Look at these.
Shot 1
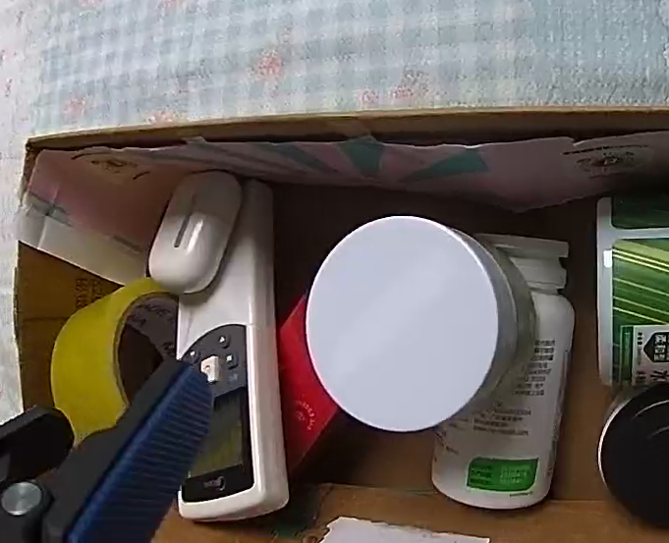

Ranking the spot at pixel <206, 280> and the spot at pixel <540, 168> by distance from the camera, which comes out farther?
That's the spot at pixel <206, 280>.
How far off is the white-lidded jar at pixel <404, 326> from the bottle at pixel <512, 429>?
They're about 0.063 meters apart.
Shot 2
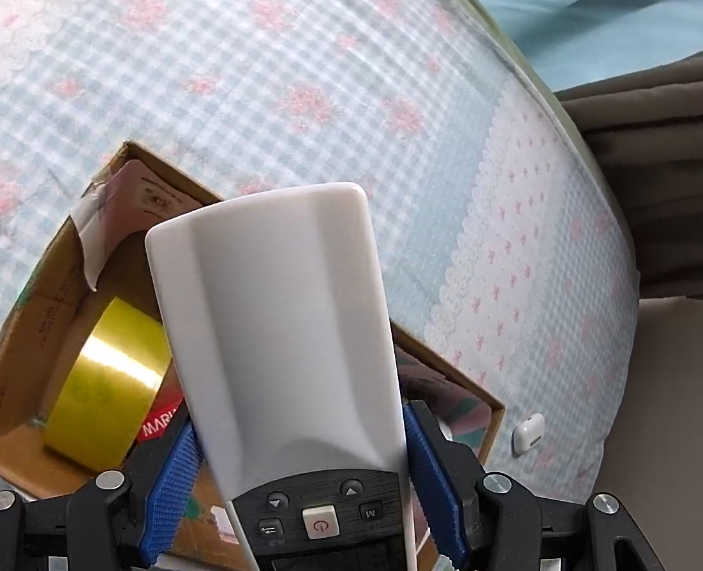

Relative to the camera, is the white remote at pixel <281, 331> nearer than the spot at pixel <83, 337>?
Yes.
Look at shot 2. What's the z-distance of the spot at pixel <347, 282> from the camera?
Estimated at 0.099 meters.
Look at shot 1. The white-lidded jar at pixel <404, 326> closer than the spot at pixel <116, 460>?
No.
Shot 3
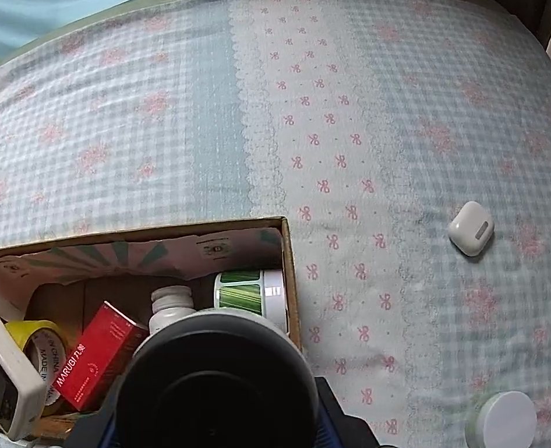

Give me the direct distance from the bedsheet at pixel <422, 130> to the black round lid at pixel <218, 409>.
Somewhere around 0.407 meters.
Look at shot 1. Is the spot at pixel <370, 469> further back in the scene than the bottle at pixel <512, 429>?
Yes.
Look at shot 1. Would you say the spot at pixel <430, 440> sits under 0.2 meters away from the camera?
No.
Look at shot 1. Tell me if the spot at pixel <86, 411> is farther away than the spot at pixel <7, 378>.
No.
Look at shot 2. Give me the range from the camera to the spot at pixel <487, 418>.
Approximately 0.299 meters.
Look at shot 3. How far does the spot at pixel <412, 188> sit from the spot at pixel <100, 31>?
I'd say 0.545 meters.
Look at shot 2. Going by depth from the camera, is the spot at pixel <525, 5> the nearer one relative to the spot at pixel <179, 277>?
No.
